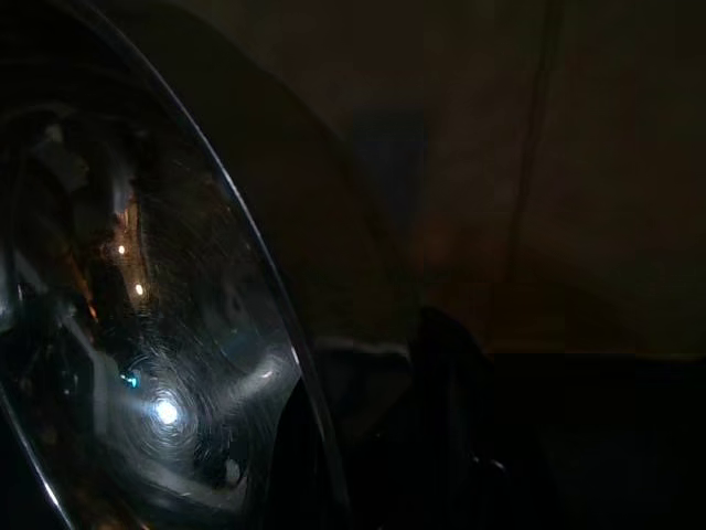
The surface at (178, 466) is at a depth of 16.5cm.
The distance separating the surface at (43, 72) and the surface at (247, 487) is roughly 13.5cm.
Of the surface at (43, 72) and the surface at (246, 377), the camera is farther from the surface at (246, 377).
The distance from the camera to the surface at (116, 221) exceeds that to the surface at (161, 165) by 2.2cm.
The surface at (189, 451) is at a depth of 16.2cm.
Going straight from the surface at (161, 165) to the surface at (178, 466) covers 11.2cm.
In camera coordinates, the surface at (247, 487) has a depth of 14.8cm.
